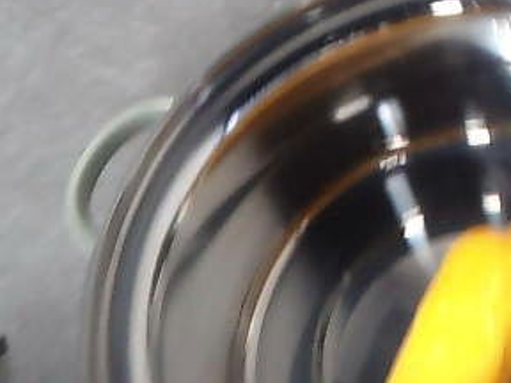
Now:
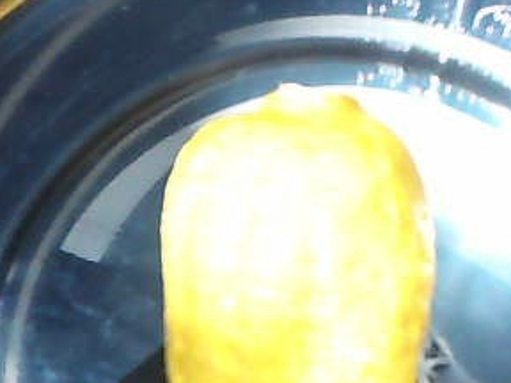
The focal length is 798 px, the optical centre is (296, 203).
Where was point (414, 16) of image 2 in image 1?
out of view
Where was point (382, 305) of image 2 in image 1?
[498, 273]
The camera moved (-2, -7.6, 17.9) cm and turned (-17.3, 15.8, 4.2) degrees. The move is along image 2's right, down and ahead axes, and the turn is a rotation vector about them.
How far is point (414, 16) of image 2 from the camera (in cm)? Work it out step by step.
Same point in image 1: out of view, so can't triangulate
Depth ≈ 15.9 cm
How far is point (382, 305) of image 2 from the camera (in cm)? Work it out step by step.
Same point in image 1: (498, 273)
Lens distortion: small
Without the rotation = (498, 273) rotated by (17.3, -15.8, -4.2) degrees = (270, 23)
Parallax in y = 23 − 305 = -282 px
Pixels from centre = 23 − 203 = -180 px
Depth = (focal length × move down − pixels from centre × move ahead) ÷ parallax = (798 × (-7.6) − (-180) × 17.9) ÷ (-282) = (-6064.8 − (-3222)) ÷ (-282) = -2842.8 ÷ (-282) = 10.1 cm
